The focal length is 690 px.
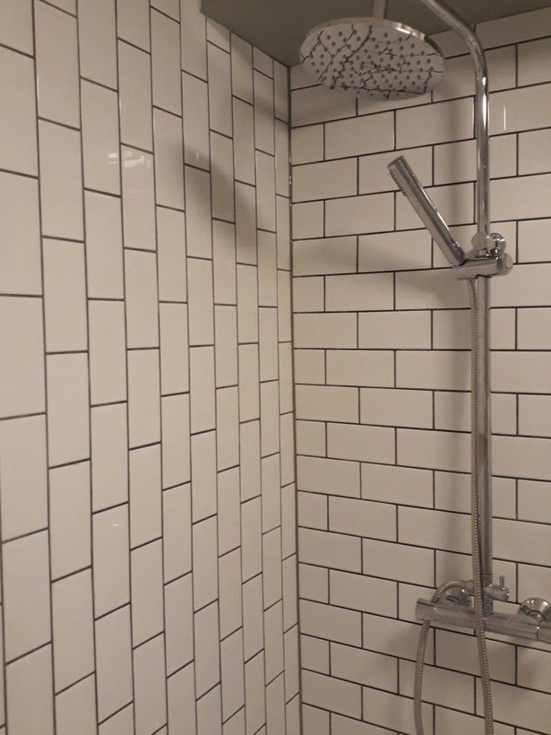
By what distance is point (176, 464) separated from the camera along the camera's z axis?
1153mm

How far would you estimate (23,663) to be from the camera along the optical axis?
0.88 metres

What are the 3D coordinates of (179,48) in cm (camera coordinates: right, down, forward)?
(-16, -54, 115)

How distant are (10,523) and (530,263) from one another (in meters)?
0.97

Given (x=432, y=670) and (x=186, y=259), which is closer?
(x=186, y=259)

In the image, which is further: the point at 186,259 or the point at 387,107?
the point at 387,107

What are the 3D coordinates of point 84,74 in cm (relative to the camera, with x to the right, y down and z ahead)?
(-27, -41, 96)

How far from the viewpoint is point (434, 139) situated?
4.39 feet

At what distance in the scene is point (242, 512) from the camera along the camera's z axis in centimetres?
134

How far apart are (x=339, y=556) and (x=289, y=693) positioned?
0.32 metres

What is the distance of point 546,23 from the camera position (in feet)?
4.01

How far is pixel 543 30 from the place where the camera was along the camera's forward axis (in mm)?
1226

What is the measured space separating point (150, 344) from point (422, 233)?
1.97 feet

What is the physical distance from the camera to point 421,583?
1.39m

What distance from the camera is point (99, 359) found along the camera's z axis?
992mm

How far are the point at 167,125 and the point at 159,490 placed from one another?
1.96 feet

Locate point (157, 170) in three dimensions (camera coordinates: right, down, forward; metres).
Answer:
(-0.19, -0.32, 1.10)

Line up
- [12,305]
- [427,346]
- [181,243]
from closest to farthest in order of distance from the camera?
1. [12,305]
2. [181,243]
3. [427,346]

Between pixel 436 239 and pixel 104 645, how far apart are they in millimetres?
837

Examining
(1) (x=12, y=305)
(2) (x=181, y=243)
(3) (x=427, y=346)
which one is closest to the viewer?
(1) (x=12, y=305)

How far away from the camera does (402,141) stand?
137 cm

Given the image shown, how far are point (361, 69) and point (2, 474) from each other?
72cm

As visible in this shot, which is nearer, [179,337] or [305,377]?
[179,337]
